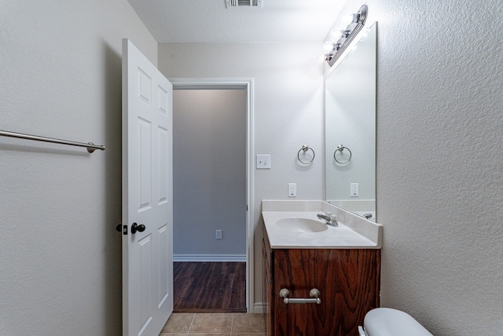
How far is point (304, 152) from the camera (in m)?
1.97
